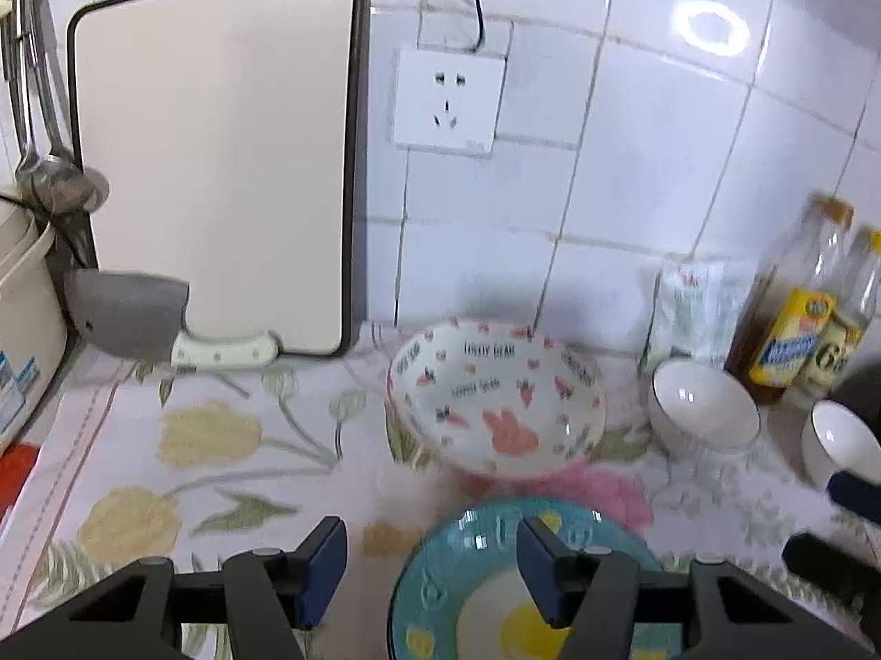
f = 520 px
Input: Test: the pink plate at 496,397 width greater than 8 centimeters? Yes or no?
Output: Yes
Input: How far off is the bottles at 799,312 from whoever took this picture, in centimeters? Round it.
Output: 45 centimeters
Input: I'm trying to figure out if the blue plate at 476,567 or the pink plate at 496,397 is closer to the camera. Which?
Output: The blue plate
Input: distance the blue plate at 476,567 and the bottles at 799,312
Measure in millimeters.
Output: 435 millimeters
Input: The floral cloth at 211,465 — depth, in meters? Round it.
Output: 0.42 meters
